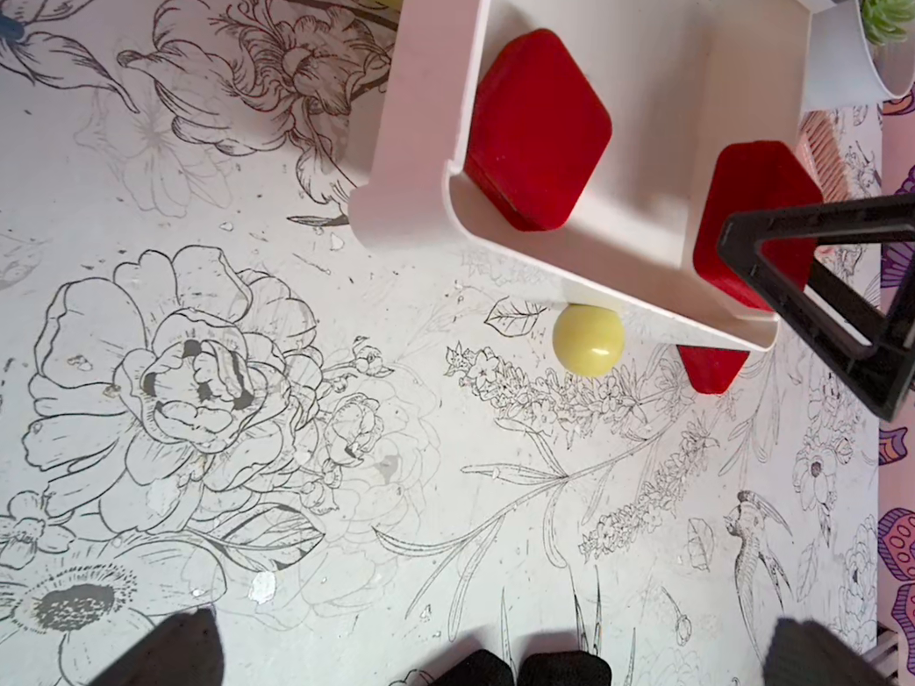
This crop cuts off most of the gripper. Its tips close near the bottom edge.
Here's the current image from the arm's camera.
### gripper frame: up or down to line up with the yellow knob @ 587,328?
Move down.

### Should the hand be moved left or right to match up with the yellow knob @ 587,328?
I'm going with right.

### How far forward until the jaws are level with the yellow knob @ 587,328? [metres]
Approximately 0.142 m.

